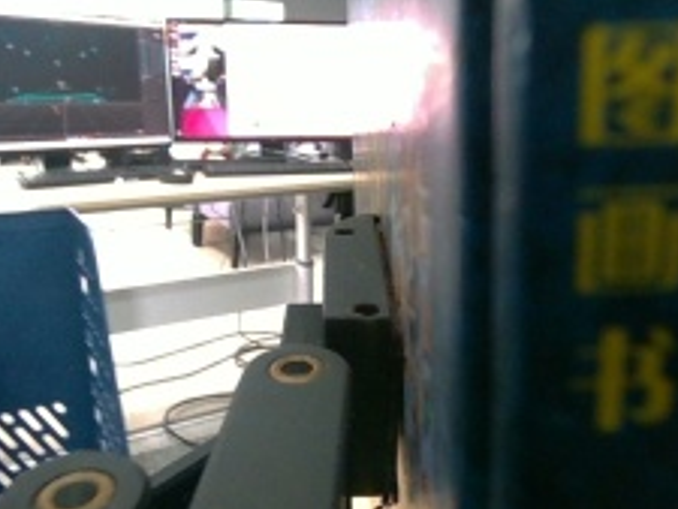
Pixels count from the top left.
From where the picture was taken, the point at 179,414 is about 209cm away.
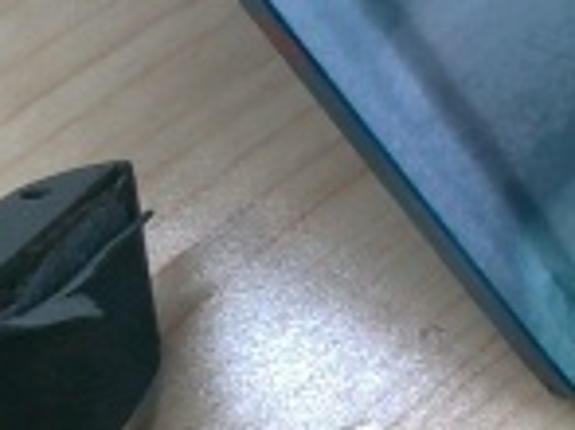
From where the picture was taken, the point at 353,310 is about 10cm away.
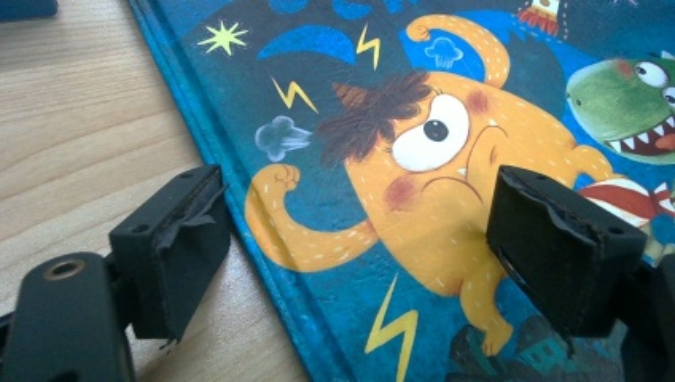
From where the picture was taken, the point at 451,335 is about 9cm away.
